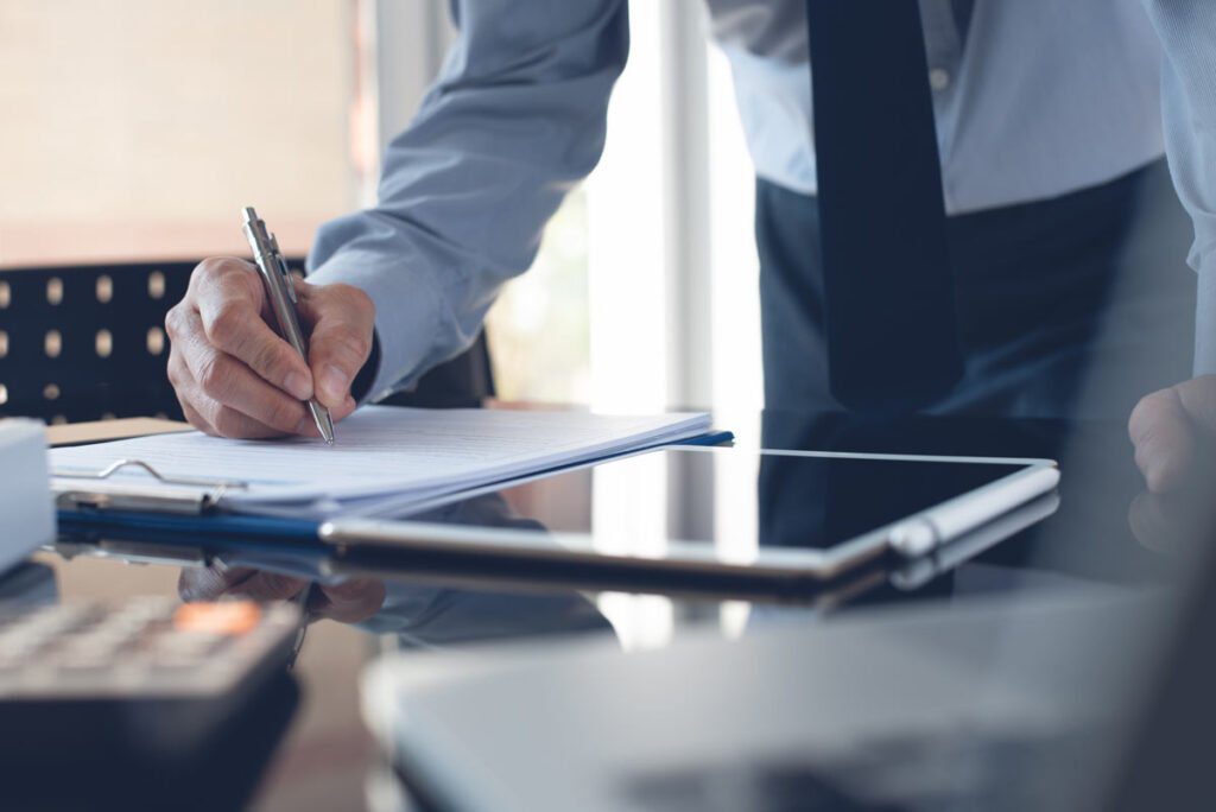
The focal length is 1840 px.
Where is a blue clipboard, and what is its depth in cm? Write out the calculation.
Position in the image: (253, 524)
Opposite edges: (63, 528), (729, 442)
Size in pixels = sqrt((729 - 63)**2 + (528 - 442)**2) = 672 px
Real size ~ 28.7 cm
Depth = focal length * real size / size in pixels = 1840 * 28.7 / 672 = 78.6 cm
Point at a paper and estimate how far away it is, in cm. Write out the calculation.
Position in the image: (387, 455)
Opposite edges: (61, 474), (708, 425)
Size in pixels = sqrt((708 - 61)**2 + (474 - 425)**2) = 649 px
Real size ~ 31.6 cm
Depth = focal length * real size / size in pixels = 1840 * 31.6 / 649 = 89.6 cm
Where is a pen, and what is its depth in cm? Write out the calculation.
Position in the image: (284, 303)
Opposite edges: (249, 205), (333, 444)
Size in pixels = sqrt((333 - 249)**2 + (444 - 205)**2) = 253 px
Real size ~ 13.6 cm
Depth = focal length * real size / size in pixels = 1840 * 13.6 / 253 = 98.9 cm
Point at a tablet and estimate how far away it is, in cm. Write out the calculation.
Position in the image: (722, 513)
Opposite edges: (321, 531), (1057, 483)
Size in pixels = sqrt((1057 - 321)**2 + (531 - 483)**2) = 738 px
Real size ~ 30.2 cm
Depth = focal length * real size / size in pixels = 1840 * 30.2 / 738 = 75.3 cm
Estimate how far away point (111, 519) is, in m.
0.808
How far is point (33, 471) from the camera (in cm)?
73.1
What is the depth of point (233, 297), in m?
0.987
